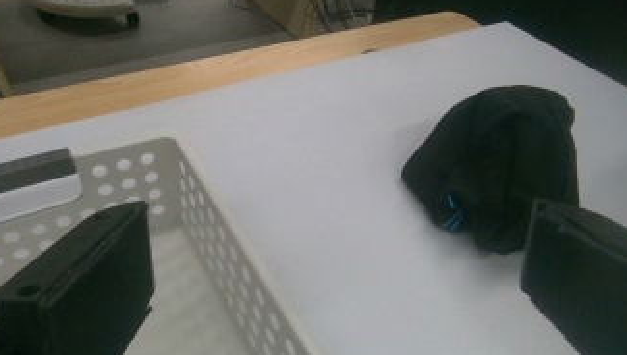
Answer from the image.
nearer the camera? point <153, 238> or point <238, 259> -> point <238, 259>
What depth would a depth sensor at the camera report for point <510, 294> in mm? Digits only. -> 314
Estimate how far point <448, 201> lies from point <238, 259> in the physical scene. (Unit: mm) Digits only. -> 178
What's the camera depth reading for point <622, 178> in mm? Digits only. -> 437
What's the depth to point <485, 236> in mm? Digits only. -> 316
I wonder if point <448, 201> is further away from the camera than point <47, 27>. Write 1 for yes and 0 for no. -> 0
Point <47, 27> and point <485, 236>: distance in mm? Digits only. -> 1927
